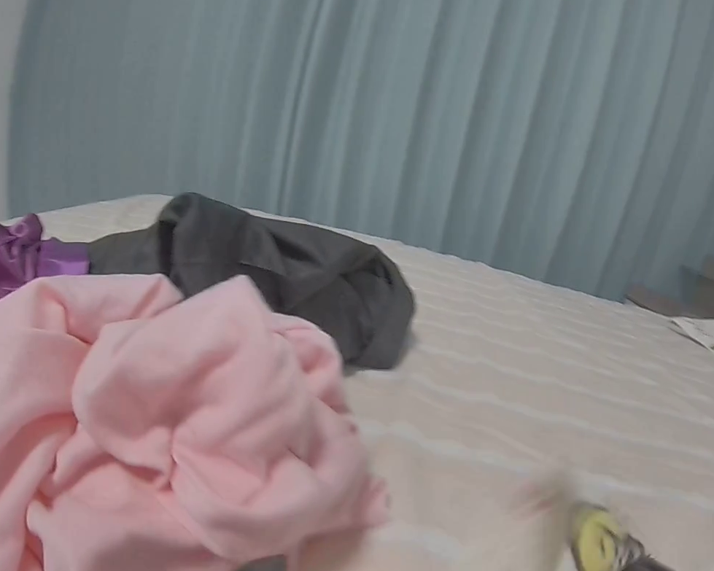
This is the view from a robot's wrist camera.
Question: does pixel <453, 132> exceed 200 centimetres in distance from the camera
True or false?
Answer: false

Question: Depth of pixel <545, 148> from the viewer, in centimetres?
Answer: approximately 112.0 centimetres

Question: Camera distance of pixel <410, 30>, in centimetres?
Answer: approximately 113.9 centimetres

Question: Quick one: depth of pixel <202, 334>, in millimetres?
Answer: approximately 112 millimetres

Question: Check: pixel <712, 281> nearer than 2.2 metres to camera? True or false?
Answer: true

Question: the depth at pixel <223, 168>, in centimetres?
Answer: approximately 138.4 centimetres

